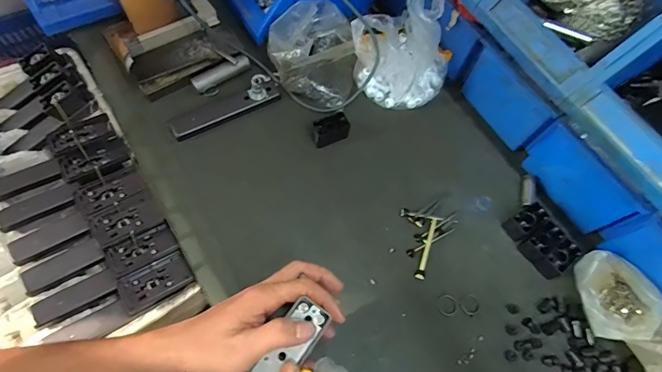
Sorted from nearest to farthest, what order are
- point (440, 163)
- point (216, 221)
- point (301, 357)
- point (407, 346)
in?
1. point (301, 357)
2. point (407, 346)
3. point (216, 221)
4. point (440, 163)

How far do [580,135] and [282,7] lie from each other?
449mm

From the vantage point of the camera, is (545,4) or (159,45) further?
(159,45)

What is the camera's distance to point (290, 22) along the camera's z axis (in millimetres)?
594

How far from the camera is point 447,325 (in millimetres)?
476

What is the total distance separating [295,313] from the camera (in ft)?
1.102

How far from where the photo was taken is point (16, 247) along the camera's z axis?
50.5 cm

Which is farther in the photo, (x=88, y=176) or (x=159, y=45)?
(x=159, y=45)

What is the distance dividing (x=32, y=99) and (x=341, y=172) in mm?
520

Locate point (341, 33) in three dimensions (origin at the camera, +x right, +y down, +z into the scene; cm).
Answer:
(1.7, -24.3, 61.3)

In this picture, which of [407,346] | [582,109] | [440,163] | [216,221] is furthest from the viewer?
[440,163]

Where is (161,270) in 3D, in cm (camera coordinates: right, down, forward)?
(-21.9, 10.9, 49.7)

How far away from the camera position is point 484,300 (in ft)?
1.616

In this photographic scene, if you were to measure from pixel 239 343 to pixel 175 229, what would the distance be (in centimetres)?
24.4

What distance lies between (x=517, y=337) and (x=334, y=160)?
0.333 metres

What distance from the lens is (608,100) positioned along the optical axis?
1.305ft

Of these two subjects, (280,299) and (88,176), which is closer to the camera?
(280,299)

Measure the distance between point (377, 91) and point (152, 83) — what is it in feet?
1.116

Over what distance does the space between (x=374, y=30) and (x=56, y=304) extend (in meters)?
0.573

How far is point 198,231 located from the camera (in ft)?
1.654

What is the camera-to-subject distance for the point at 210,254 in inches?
19.29

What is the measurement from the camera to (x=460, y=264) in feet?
1.666

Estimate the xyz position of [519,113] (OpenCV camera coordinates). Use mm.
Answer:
(269, -103, 548)
